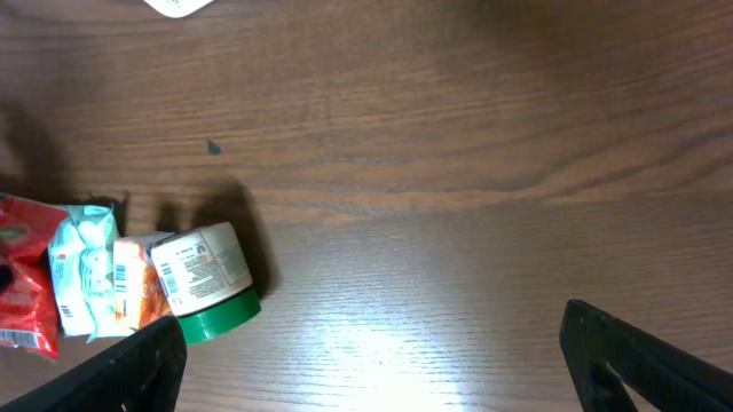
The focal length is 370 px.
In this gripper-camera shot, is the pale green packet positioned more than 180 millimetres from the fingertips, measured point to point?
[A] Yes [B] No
[A]
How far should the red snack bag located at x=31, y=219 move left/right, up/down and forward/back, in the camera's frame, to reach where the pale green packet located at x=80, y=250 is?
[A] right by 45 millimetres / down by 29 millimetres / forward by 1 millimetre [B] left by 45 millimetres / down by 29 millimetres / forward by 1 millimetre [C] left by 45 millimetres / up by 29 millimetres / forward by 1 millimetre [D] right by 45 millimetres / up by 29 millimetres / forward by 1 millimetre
[A]
